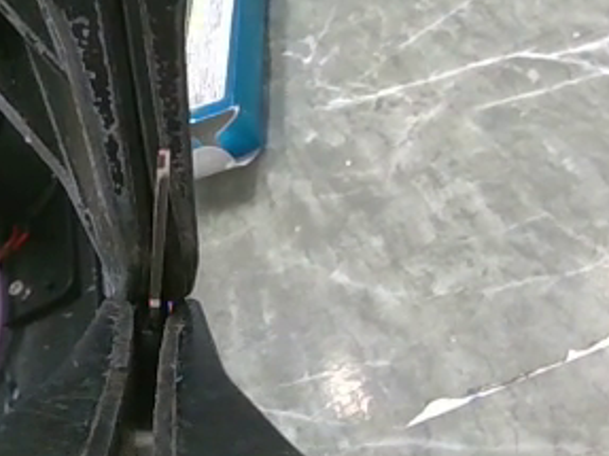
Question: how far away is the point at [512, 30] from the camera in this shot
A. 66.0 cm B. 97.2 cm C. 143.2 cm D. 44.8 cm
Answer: D

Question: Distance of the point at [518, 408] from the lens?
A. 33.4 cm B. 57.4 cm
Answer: A

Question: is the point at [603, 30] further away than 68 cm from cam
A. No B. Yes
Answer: A

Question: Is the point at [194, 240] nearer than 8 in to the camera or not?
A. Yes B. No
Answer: A

